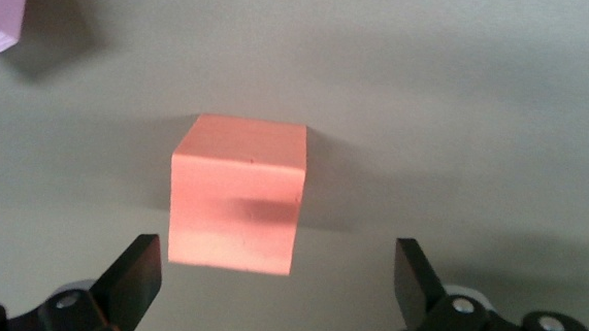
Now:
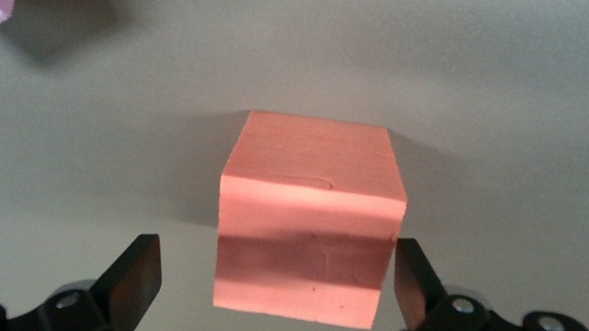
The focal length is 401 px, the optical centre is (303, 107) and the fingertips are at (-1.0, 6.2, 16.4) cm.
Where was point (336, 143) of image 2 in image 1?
[263, 135]
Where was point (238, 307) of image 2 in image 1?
[187, 261]
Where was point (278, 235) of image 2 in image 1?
[215, 199]
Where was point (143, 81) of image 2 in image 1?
[115, 92]
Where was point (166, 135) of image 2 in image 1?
[133, 135]
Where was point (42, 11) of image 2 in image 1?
[35, 38]
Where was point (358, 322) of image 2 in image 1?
[279, 269]
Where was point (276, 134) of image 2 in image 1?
[218, 129]
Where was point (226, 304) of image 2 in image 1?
[178, 259]
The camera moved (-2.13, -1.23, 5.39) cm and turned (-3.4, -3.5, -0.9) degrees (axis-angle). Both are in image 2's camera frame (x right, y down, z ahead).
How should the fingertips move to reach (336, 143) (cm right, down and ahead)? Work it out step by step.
Same point in image 1: (263, 135)
Lens distortion: small
Corrected for the turn = (263, 135) rotated by (3.4, 3.5, 0.9) degrees = (287, 111)
Disparity in x = 287 - 336 = -49 px
Pixels from centre = 287 - 303 = -16 px
Depth = (focal length * move right - pixels from centre * move ahead) / disparity = (401 * (-2.13) - (-16) * 5.39) / (-49) = (-854.13 - (-86.24)) / (-49) = -767.89 / (-49) = 15.7 cm
Right of the camera = (x - centre x) * depth / focal length = (336 - 303) * 15.7 / 401 = 1.3 cm
Down from the camera = (y - centre y) * depth / focal length = (143 - 107) * 15.7 / 401 = 1.4 cm
Offset = (right, down, depth) - fingertips = (1.3, 1.4, 15.7) - (-1.0, 6.2, 16.4) = (2.3, -4.8, -0.7) cm
Between the fingers? no
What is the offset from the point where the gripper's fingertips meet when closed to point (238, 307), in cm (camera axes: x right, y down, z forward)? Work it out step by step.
Same point in image 1: (187, 261)
Lens distortion: small
Corrected for the turn = (187, 261) rotated by (3.4, 3.5, 0.9) degrees = (213, 231)
Disparity in y = 231 - 307 = -76 px
Pixels from centre = 231 - 107 = 124 px
Depth = (focal length * move down - pixels from centre * move ahead) / disparity = (401 * (-1.23) - 124 * 5.39) / (-76) = (-493.23 - 668.36) / (-76) = -1161.59 / (-76) = 15.3 cm
Right of the camera = (x - centre x) * depth / focal length = (238 - 303) * 15.3 / 401 = -2.5 cm
Down from the camera = (y - centre y) * depth / focal length = (307 - 107) * 15.3 / 401 = 7.6 cm
Offset = (right, down, depth) - fingertips = (-2.5, 7.6, 15.3) - (-1.0, 6.2, 16.4) = (-1.5, 1.4, -1.1) cm
Between the fingers? maybe
